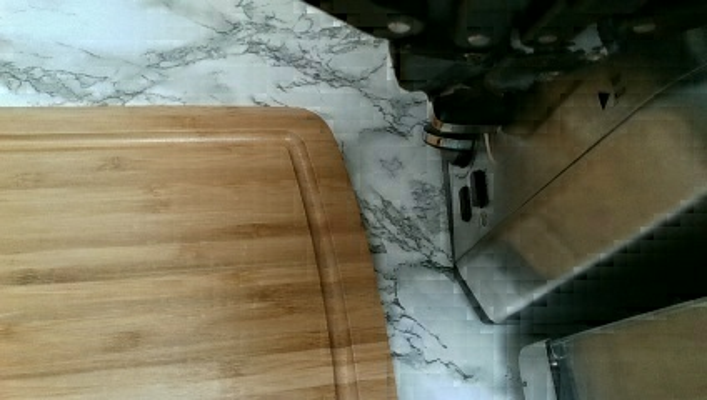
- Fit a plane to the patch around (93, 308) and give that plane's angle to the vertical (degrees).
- 90°
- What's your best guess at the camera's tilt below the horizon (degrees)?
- 65°
